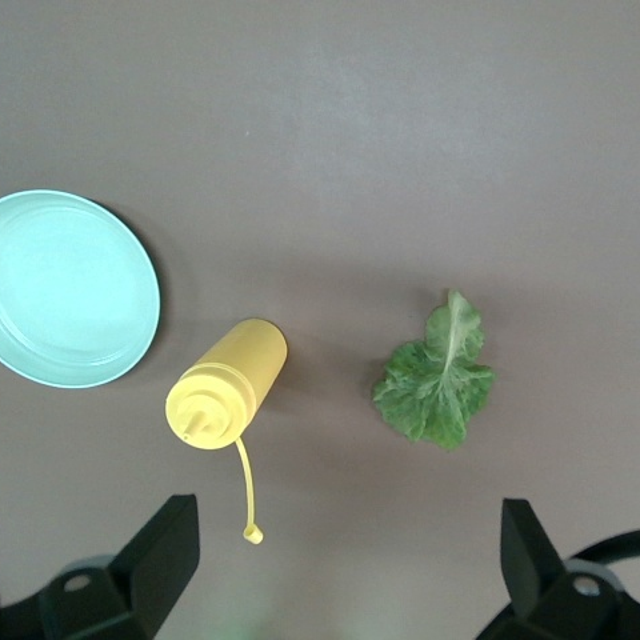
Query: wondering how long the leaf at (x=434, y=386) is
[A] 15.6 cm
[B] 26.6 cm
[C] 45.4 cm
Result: [A]
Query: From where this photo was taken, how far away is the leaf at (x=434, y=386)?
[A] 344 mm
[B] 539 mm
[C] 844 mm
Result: [B]
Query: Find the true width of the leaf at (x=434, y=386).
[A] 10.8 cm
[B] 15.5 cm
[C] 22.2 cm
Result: [A]
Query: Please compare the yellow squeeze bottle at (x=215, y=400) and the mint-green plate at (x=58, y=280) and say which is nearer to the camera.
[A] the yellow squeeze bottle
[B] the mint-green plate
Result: [A]
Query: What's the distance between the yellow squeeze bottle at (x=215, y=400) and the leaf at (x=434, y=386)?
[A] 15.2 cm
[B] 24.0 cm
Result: [B]
